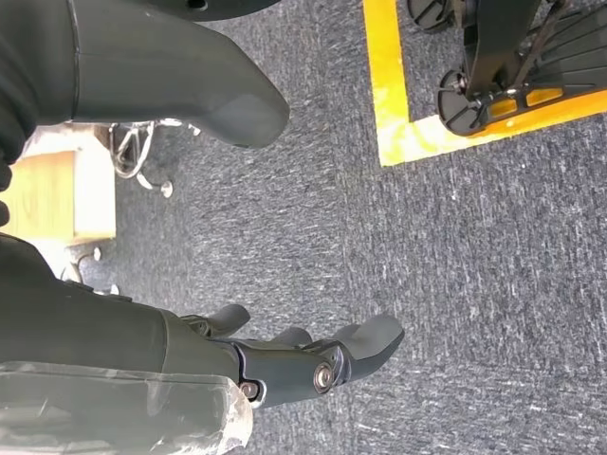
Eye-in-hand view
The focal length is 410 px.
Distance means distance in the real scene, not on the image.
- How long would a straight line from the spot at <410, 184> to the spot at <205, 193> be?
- 13 in.
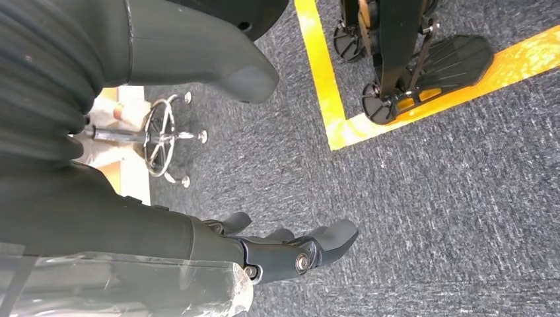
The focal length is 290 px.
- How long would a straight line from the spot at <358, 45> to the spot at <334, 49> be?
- 2 in.
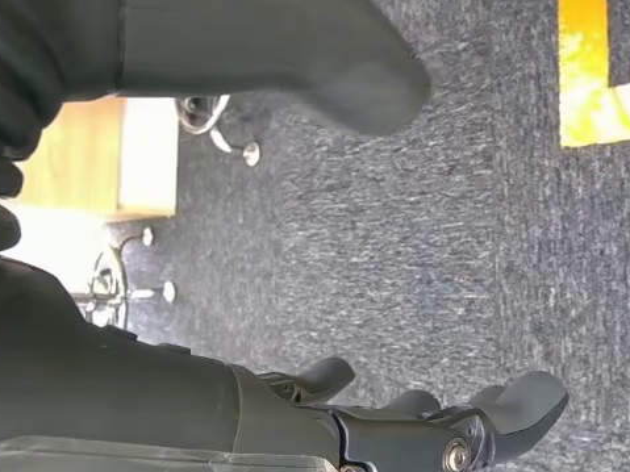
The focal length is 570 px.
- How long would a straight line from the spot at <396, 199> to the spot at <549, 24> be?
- 8 in.
